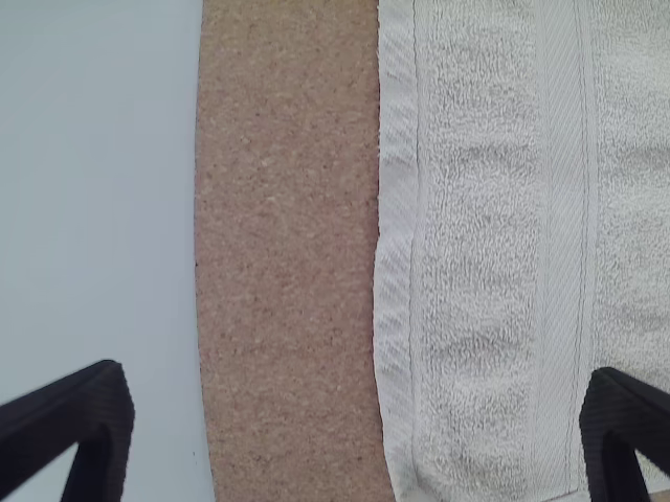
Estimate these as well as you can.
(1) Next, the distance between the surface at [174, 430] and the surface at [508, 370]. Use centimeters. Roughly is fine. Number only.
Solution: 13
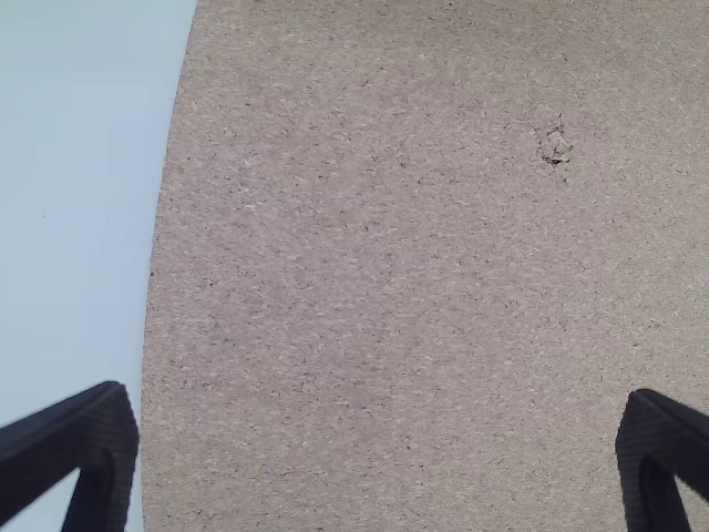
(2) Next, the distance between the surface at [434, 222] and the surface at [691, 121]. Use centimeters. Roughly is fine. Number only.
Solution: 11
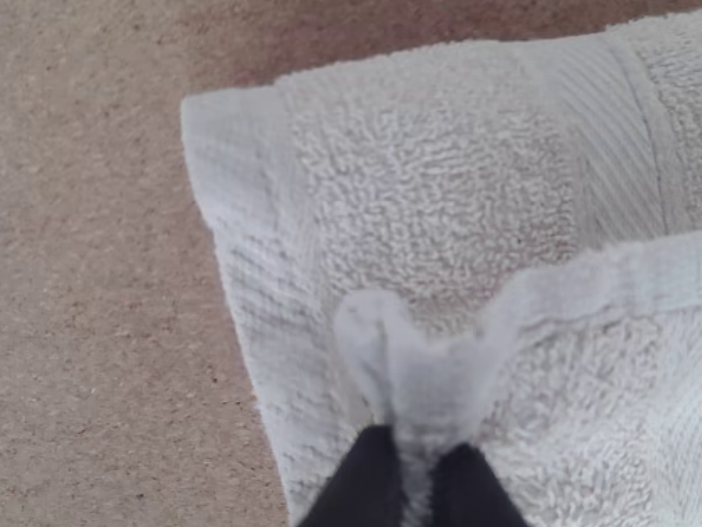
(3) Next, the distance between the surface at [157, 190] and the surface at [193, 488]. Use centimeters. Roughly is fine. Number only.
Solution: 7
